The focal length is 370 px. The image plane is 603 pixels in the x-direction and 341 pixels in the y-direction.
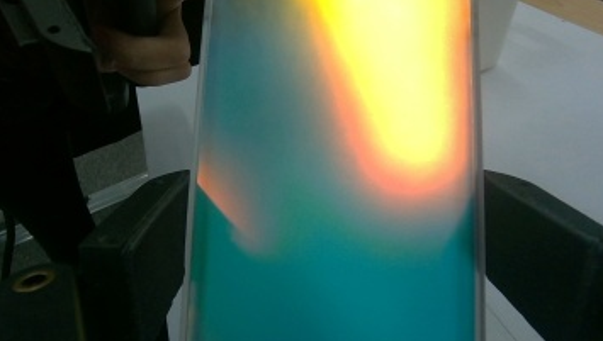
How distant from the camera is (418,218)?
0.268 ft

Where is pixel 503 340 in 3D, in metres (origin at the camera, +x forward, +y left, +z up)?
(0.216, -0.119, -0.100)

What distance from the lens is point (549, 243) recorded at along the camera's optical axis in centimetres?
7.0

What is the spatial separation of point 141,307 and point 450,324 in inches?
2.46

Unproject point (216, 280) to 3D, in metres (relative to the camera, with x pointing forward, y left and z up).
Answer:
(0.080, 0.019, -0.024)

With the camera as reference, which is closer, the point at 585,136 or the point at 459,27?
the point at 459,27

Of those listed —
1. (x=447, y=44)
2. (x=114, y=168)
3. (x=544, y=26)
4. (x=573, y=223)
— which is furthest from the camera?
(x=114, y=168)

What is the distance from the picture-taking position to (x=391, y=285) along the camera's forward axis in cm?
8.0

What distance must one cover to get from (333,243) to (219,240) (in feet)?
0.082

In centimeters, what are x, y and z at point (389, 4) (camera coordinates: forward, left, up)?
(8.7, -2.1, 3.9)

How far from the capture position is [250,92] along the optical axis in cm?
8.5

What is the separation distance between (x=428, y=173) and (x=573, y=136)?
30.6 cm

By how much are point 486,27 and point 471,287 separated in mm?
332

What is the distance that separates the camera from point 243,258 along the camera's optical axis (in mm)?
81

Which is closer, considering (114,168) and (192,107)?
(192,107)

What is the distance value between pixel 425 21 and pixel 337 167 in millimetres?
41

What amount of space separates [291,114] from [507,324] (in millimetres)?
214

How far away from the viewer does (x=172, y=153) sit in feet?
1.288

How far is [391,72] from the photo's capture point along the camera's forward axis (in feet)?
0.283

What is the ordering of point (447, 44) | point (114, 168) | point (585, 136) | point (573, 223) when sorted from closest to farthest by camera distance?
1. point (573, 223)
2. point (447, 44)
3. point (585, 136)
4. point (114, 168)

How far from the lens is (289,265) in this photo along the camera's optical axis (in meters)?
0.081

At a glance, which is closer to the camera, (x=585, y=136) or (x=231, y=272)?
(x=231, y=272)

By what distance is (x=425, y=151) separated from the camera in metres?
0.084
